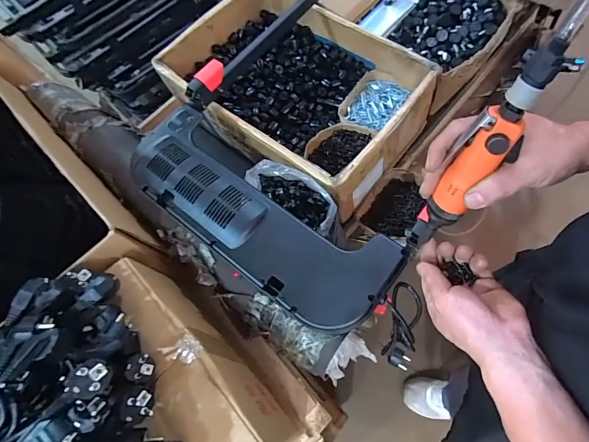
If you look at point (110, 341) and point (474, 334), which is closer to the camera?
point (474, 334)

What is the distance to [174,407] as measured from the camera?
1.677 ft

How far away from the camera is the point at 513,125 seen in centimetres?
30.7

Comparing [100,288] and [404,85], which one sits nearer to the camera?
[100,288]

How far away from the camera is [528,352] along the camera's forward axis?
360 millimetres

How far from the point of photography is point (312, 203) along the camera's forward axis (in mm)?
653

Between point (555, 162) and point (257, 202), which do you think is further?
point (257, 202)

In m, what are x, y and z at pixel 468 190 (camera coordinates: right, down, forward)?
(0.172, -0.030, 0.357)

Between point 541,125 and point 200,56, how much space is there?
0.801 metres

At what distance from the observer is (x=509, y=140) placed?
1.036 ft

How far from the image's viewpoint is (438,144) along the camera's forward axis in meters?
0.359

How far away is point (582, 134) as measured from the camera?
0.334 meters

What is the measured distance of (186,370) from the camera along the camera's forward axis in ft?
1.718

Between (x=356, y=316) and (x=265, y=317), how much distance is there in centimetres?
15.0

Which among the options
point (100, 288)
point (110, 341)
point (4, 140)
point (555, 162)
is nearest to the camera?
point (555, 162)

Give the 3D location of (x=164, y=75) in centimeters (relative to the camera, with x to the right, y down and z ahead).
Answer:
(-27.4, -31.2, 82.3)

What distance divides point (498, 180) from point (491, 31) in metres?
0.619

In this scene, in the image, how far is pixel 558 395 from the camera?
13.33 inches

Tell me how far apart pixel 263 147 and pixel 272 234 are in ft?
0.709

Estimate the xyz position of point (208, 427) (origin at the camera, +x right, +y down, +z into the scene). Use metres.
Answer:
(-0.101, 0.247, 0.487)

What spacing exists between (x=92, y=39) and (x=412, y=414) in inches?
64.07

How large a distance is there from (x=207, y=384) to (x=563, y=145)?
0.485 m

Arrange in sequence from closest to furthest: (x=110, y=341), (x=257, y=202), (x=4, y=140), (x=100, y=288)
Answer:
(x=110, y=341), (x=100, y=288), (x=257, y=202), (x=4, y=140)
